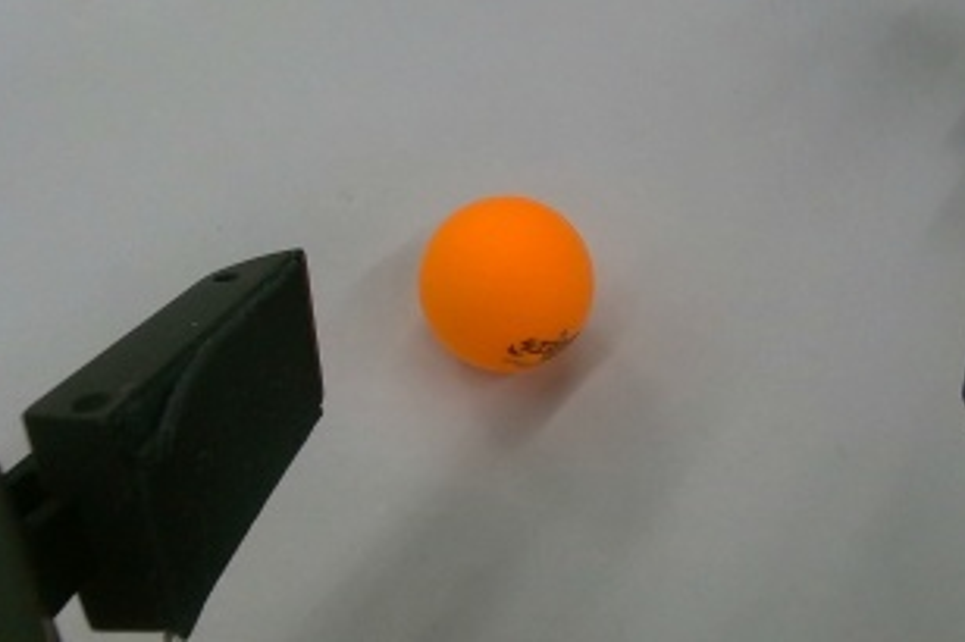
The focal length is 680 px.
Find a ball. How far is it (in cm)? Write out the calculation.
Position in the image: (509, 280)
Edges: (505, 195), (505, 371)
Size in the image = 371 - 195 = 176 px
Real size ≈ 3.9 cm
Distance = focal length * real size / size in the image = 680 * 3.9 / 176 = 15.1 cm
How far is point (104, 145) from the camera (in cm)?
19.0
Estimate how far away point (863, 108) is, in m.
0.251
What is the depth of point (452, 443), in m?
0.156
